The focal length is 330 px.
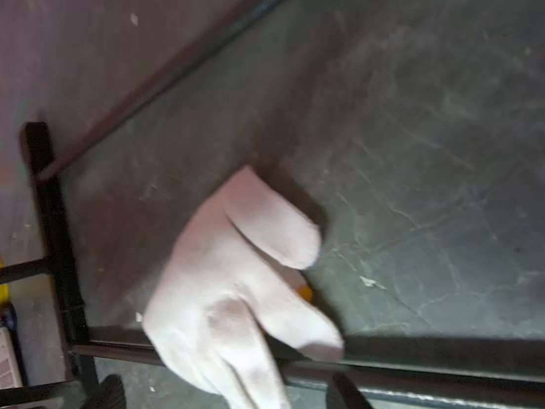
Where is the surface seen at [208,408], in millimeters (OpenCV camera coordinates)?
(-52, 149, 254)

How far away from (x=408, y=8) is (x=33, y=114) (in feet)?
1.431

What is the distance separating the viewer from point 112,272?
12.37 inches

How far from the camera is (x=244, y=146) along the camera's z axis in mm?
209

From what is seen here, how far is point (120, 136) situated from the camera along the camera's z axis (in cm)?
28.1

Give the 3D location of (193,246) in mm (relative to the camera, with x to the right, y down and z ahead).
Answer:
(-51, 25, 203)

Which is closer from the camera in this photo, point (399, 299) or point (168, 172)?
point (399, 299)

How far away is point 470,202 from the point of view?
15.0 cm

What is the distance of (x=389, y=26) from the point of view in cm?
15.8

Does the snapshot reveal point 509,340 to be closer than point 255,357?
Yes

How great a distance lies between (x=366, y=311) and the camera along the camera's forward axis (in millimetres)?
178

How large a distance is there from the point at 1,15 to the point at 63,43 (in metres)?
0.208

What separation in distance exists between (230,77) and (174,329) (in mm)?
158

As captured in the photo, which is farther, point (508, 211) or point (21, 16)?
point (21, 16)

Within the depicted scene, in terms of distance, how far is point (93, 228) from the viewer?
32.7 cm

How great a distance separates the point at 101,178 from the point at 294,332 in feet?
0.774

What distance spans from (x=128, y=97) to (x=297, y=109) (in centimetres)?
14.8

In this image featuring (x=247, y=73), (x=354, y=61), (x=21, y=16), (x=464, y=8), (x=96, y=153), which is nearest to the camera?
(x=464, y=8)

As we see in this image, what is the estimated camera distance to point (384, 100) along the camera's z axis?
163 mm

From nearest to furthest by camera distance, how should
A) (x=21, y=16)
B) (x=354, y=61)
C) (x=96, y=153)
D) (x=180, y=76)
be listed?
(x=354, y=61)
(x=180, y=76)
(x=96, y=153)
(x=21, y=16)

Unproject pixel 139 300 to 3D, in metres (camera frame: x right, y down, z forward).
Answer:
(-0.125, 0.083, 0.292)

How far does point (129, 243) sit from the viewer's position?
0.292 m

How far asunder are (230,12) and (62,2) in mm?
239
